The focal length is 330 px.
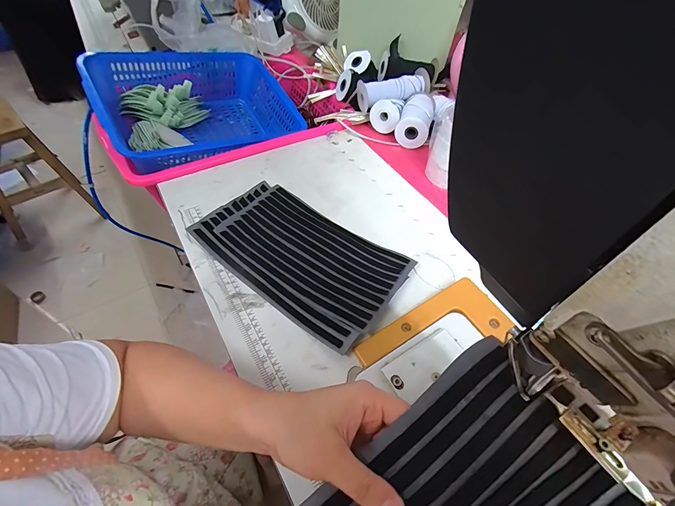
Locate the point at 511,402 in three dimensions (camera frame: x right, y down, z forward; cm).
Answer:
(11.6, 10.0, 21.9)

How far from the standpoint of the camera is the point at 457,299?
0.454m

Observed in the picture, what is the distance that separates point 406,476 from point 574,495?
0.099 m

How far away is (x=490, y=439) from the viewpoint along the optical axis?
8.31 inches

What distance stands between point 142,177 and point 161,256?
0.864 m

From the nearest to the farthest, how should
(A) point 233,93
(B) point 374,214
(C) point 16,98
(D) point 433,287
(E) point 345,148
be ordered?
(D) point 433,287 < (B) point 374,214 < (E) point 345,148 < (A) point 233,93 < (C) point 16,98

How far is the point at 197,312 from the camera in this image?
4.098 ft

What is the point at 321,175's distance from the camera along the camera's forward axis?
639 millimetres

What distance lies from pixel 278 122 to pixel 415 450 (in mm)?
807

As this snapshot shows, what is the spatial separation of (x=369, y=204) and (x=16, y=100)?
7.948ft

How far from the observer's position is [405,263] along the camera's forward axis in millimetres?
502

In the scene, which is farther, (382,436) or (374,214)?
(374,214)

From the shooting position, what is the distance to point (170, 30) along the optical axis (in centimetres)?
81.0

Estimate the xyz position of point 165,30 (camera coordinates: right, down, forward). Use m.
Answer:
(-0.415, -0.538, 0.795)

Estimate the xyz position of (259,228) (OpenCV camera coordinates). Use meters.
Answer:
(-0.127, -0.040, 0.535)

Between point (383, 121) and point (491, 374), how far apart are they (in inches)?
23.85

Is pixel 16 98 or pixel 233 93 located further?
pixel 16 98

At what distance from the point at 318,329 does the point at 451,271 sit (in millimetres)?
233

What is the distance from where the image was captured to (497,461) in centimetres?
20.5

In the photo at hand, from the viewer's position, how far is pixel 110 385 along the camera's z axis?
286 mm

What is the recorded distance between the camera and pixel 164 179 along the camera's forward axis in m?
0.594

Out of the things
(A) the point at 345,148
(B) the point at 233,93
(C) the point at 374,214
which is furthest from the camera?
(B) the point at 233,93

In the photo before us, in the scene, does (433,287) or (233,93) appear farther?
(233,93)
